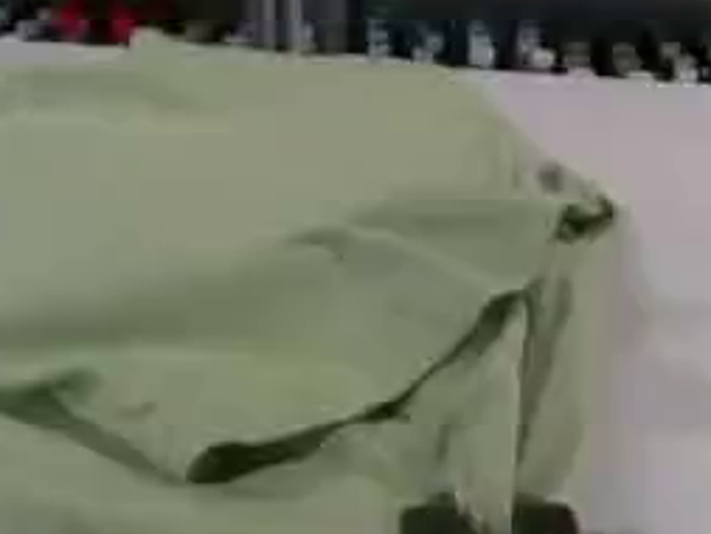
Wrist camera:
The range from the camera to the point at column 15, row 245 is 34.6 centimeters.
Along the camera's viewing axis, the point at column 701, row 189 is 40.9 centimeters out.
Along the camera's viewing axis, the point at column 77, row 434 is 26.2 centimeters out.
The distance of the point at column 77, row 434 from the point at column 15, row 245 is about 10.8 centimeters.
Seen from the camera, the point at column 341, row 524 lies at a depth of 21.7 centimeters.
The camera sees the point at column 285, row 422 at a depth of 25.0 centimeters.
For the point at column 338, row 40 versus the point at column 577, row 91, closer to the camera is the point at column 577, row 91.
